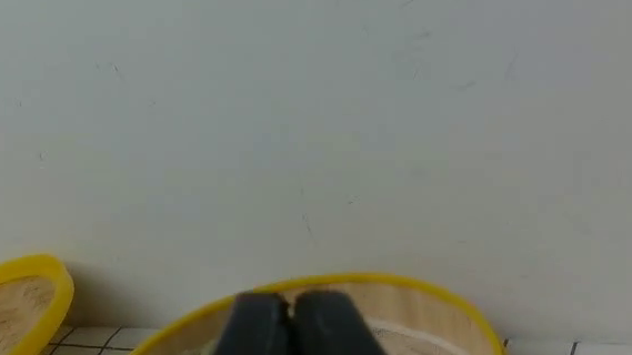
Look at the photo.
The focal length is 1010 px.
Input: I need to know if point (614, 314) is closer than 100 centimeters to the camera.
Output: yes
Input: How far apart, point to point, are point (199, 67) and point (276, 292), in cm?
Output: approximately 18.9 centimeters
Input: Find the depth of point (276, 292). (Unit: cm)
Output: approximately 79.5 centimeters
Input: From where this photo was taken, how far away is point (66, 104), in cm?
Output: approximately 80.0 centimeters
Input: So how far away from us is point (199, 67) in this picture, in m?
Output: approximately 0.740 meters
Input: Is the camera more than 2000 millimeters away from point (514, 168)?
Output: no
